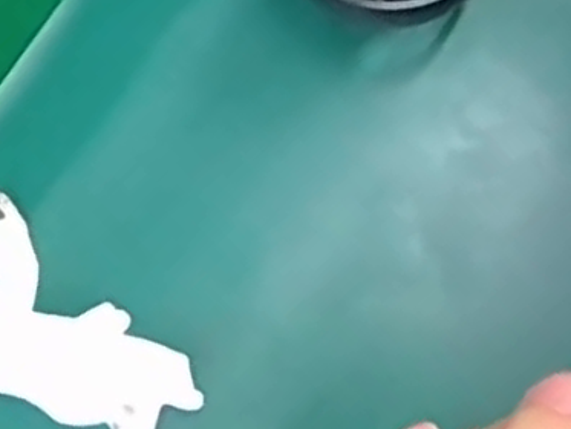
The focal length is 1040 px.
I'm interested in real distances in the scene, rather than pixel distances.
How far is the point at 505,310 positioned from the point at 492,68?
0.118m

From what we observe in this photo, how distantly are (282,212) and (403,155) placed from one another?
6.4 cm

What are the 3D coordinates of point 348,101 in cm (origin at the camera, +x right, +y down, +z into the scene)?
(3.0, -5.5, 50.5)

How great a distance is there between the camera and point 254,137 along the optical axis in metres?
0.503

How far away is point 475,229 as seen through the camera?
47.8cm

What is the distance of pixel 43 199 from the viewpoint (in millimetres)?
489

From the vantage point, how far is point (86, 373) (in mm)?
460

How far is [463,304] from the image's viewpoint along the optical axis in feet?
1.552

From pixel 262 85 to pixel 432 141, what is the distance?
0.284 ft

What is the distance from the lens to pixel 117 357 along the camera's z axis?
1.511ft

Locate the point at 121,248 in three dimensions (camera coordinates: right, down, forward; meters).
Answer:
(-0.077, 0.016, 0.488)

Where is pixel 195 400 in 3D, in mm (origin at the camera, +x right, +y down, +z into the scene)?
(-39, 81, 453)

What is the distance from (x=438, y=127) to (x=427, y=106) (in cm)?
1.2

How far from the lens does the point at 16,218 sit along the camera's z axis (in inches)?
19.04

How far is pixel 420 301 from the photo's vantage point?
1.575ft

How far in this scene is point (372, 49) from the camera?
1.674 ft

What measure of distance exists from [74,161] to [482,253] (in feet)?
0.644

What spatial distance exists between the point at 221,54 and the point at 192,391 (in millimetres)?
166
